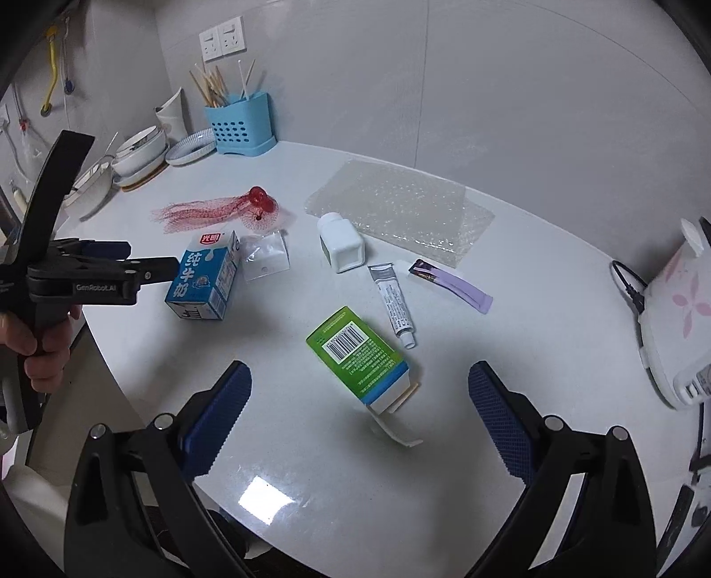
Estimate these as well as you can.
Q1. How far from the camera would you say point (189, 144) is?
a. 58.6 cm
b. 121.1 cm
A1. a

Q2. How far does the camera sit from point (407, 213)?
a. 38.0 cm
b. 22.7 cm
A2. a

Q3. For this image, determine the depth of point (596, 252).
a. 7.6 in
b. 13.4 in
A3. b

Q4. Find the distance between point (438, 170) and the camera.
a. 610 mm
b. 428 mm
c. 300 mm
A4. b

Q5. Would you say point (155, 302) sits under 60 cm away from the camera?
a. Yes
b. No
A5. a

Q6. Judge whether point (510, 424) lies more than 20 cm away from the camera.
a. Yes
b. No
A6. b

